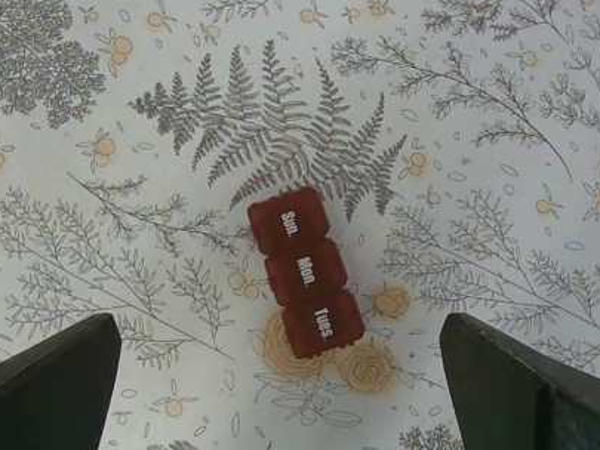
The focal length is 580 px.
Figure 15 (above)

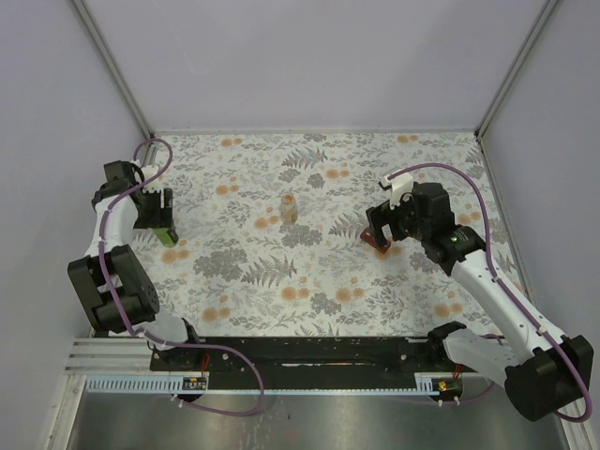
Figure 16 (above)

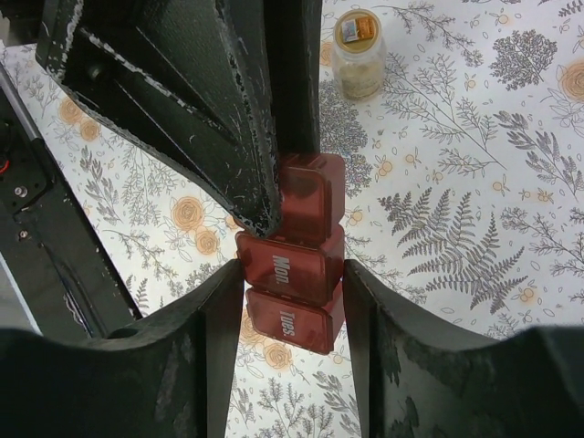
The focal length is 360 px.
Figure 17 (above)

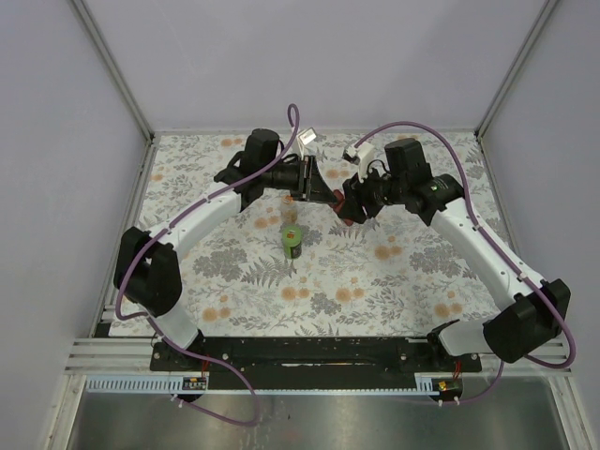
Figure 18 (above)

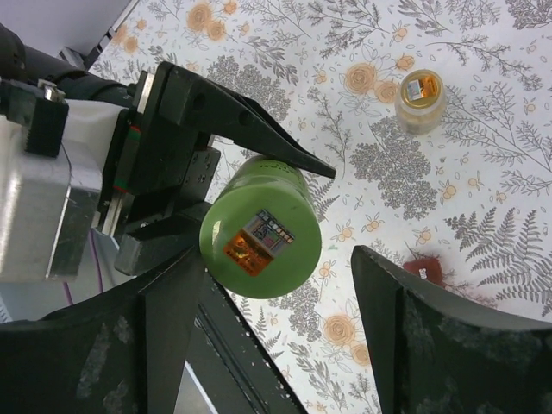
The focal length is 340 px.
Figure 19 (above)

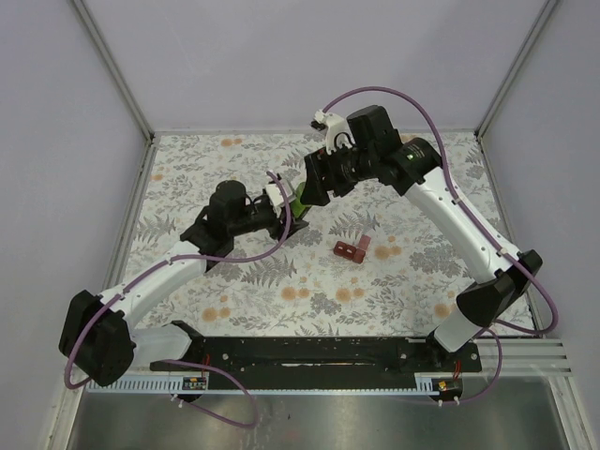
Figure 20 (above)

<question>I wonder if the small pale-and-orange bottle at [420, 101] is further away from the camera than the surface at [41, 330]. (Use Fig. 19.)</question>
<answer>Yes</answer>
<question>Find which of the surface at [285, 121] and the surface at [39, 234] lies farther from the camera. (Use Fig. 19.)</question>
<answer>Between the surface at [285, 121] and the surface at [39, 234], the object deeper in the scene is the surface at [285, 121].</answer>
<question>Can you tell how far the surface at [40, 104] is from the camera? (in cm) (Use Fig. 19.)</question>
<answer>The camera sees the surface at [40, 104] at a depth of 9.2 cm.</answer>
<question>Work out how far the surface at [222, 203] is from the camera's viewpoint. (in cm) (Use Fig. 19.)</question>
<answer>Looking through the camera, the surface at [222, 203] is about 13.2 cm away.</answer>
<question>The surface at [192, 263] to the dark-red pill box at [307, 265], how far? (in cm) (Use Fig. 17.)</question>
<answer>The direct distance between the surface at [192, 263] and the dark-red pill box at [307, 265] works out to 30.8 cm.</answer>
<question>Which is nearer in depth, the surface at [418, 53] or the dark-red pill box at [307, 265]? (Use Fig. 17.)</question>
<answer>Between the surface at [418, 53] and the dark-red pill box at [307, 265], the one more in the foreground is the dark-red pill box at [307, 265].</answer>
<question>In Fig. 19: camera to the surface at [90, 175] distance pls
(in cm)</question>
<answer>Seen from the camera, the surface at [90, 175] lies at a depth of 10.3 cm.</answer>
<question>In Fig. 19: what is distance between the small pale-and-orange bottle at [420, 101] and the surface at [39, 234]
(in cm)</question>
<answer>The actual distance between the small pale-and-orange bottle at [420, 101] and the surface at [39, 234] is close to 31.9 cm.</answer>
